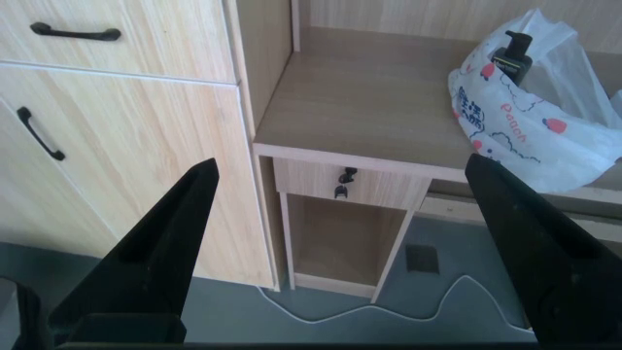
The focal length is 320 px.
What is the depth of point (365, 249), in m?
1.007
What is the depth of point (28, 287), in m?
1.007
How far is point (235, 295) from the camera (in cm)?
102.5
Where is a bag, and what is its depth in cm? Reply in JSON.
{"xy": [544, 126], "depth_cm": 44.0}
